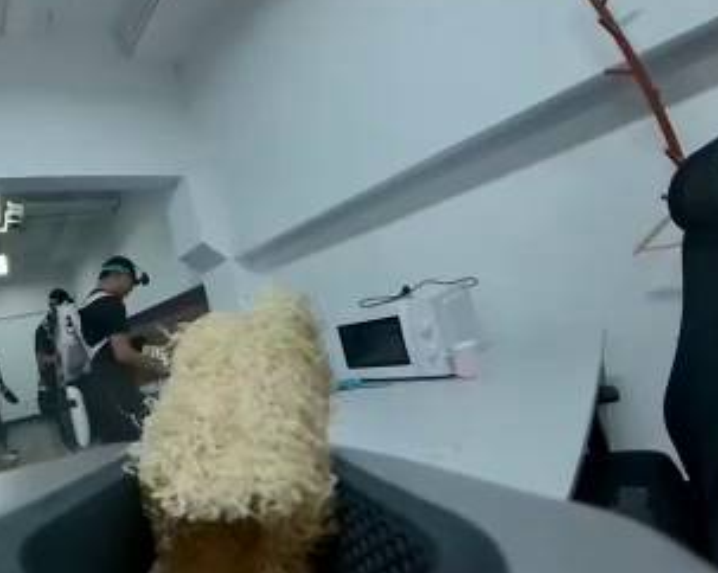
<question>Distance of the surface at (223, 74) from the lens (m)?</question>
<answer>1.922 meters or so.</answer>
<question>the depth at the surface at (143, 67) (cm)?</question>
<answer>Looks like 194.0 centimeters.</answer>
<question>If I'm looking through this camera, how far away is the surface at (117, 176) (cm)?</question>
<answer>Estimated at 172.1 centimeters.</answer>
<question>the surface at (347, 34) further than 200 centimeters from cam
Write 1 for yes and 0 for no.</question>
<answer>0</answer>
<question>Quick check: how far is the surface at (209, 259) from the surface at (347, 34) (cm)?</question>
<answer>About 154.8 centimeters.</answer>
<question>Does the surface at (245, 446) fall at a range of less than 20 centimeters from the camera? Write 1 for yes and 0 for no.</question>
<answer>1</answer>
